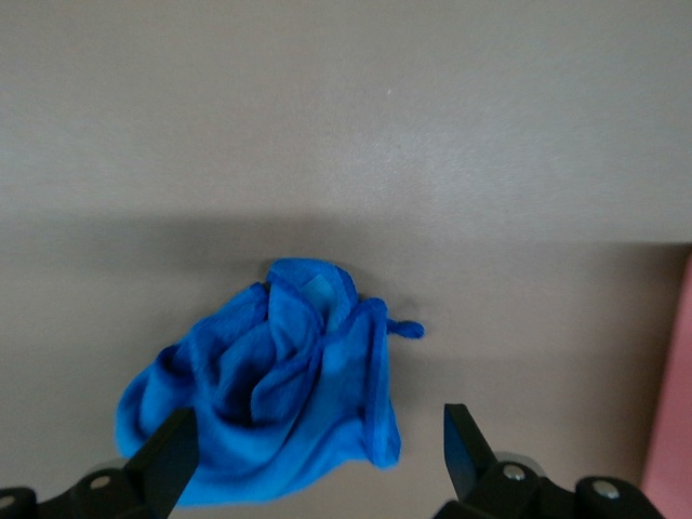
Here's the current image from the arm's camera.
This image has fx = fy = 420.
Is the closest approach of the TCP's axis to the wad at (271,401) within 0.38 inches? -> no
